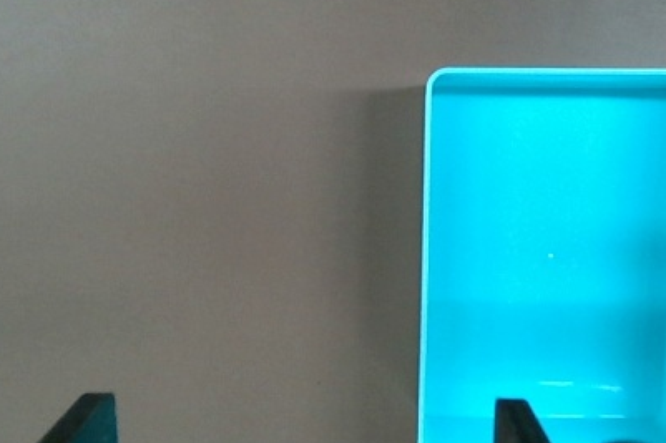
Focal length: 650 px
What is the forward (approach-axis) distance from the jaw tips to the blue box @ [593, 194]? around 0.391m
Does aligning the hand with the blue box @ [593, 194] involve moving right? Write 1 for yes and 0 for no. 1
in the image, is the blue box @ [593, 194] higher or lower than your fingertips higher
